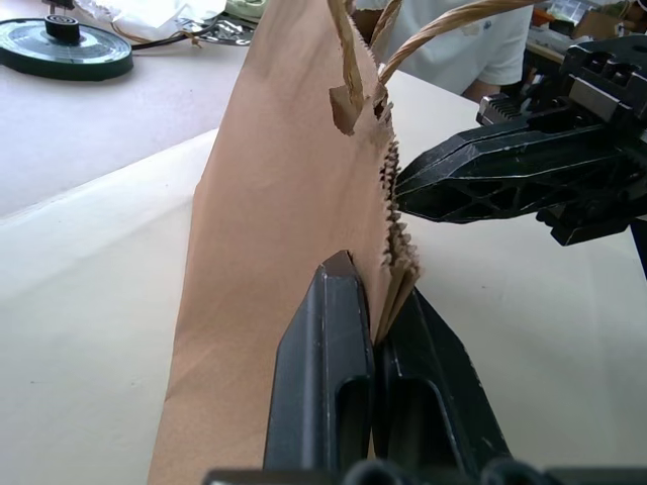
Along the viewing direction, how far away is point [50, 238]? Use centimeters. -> 20.6
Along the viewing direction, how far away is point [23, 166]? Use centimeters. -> 24.0
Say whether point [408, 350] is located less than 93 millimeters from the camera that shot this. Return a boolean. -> True
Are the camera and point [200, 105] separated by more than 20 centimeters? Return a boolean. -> True
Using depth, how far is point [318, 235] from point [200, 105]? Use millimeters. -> 299
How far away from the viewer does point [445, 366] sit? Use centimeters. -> 6.3
